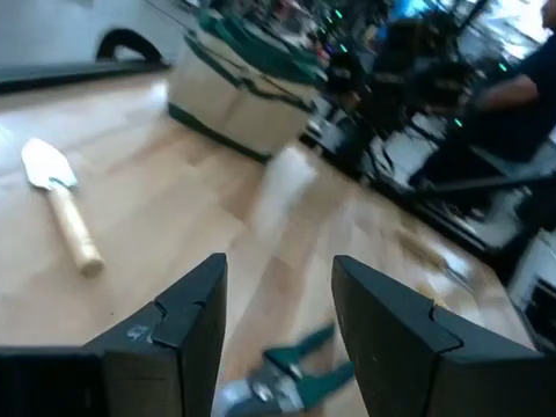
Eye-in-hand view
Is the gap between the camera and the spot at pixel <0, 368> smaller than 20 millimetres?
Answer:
No.
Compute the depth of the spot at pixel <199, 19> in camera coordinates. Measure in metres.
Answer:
Roughly 0.485 metres.
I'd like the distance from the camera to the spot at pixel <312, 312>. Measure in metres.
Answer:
Roughly 0.364 metres.
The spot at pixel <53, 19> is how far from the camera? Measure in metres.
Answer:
Roughly 2.883 metres.
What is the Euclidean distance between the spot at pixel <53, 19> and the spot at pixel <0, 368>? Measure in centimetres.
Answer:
Roughly 370.9 centimetres.
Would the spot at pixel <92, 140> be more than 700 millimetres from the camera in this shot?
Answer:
No.
